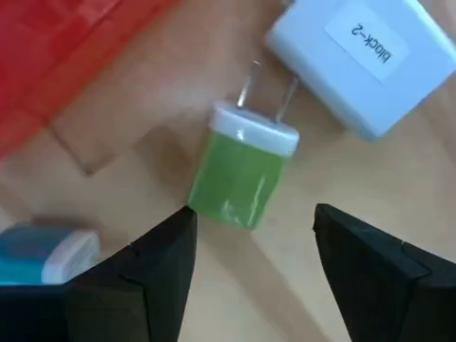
**How far does the hand have to reach forward to get level with the small green plug at (249,171)?**
0.7 cm

**What's the distance between the gripper's fingertips and the white charger block at (363,57)?**
6.2 cm

**image from the wrist: is it up or down to get on the small green plug at (249,171)**
up

